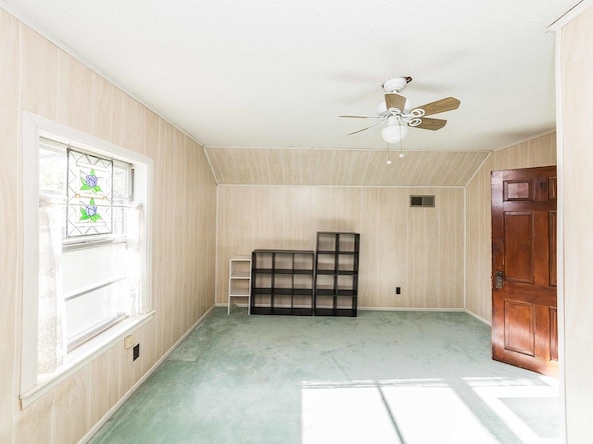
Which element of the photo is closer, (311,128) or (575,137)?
(575,137)

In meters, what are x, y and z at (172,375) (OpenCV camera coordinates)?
(-1.18, 1.46, 2.51)

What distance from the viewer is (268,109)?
2.53 metres

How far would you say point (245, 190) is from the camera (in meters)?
4.68

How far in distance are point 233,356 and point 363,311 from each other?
95.2 inches

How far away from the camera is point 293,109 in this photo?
254cm

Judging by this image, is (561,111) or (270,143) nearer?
(561,111)

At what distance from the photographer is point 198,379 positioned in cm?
248

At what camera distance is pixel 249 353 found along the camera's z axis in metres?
3.01

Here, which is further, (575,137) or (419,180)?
(419,180)

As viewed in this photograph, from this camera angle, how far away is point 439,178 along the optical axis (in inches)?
177

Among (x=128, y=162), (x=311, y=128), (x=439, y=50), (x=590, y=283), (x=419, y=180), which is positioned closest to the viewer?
(x=590, y=283)

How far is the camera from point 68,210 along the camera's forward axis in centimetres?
183

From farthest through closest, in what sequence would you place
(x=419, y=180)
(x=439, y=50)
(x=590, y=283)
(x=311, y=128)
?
(x=419, y=180)
(x=311, y=128)
(x=439, y=50)
(x=590, y=283)

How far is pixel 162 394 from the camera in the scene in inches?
88.1

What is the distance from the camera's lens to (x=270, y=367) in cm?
274

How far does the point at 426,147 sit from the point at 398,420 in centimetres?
329

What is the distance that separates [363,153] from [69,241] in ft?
11.7

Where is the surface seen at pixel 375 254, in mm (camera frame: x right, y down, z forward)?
(1334, 556, 4668)

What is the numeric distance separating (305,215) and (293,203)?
0.93ft

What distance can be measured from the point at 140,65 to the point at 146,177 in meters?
0.97

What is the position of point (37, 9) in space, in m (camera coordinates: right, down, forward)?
(-1.27, -1.04, 1.28)

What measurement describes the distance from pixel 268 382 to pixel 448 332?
2.64 metres
